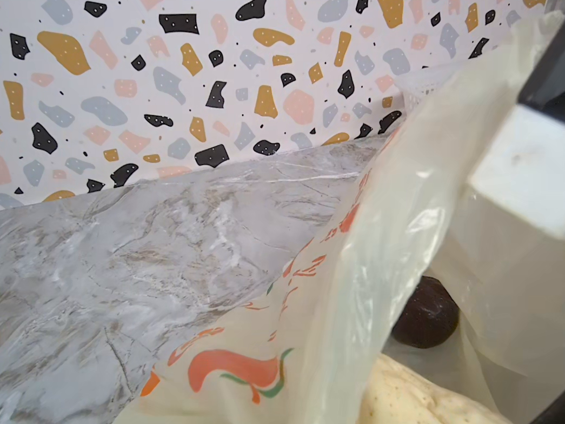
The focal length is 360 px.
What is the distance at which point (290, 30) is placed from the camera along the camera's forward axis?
1.996 feet

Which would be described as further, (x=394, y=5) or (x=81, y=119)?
(x=394, y=5)

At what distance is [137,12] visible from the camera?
1.779 feet

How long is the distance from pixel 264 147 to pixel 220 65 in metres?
0.15

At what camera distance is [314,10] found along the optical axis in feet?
1.98

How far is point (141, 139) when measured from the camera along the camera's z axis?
0.62 metres

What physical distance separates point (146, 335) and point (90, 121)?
1.199 ft

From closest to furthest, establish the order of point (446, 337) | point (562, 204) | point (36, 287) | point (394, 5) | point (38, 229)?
point (562, 204) → point (446, 337) → point (36, 287) → point (38, 229) → point (394, 5)

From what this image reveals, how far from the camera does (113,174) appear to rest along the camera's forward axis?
63.3 centimetres

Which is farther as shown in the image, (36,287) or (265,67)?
(265,67)

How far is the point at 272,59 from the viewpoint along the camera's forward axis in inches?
24.48

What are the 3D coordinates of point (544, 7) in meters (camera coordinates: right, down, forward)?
(0.491, -0.351, 0.705)

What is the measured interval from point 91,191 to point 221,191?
236 millimetres

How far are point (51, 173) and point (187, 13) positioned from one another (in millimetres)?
314

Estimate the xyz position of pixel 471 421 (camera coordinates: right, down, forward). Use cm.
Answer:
(6.1, 6.3, 10.7)

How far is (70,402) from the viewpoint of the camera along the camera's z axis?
310 mm

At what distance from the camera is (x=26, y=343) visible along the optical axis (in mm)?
366

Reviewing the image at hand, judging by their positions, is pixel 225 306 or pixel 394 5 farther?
pixel 394 5

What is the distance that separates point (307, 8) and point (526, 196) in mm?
594

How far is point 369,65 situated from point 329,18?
0.11 meters

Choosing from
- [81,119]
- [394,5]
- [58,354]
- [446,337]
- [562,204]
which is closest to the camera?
[562,204]

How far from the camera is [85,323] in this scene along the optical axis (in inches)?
15.00

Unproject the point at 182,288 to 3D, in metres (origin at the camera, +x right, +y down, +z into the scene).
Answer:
(-0.113, 0.084, 0.410)
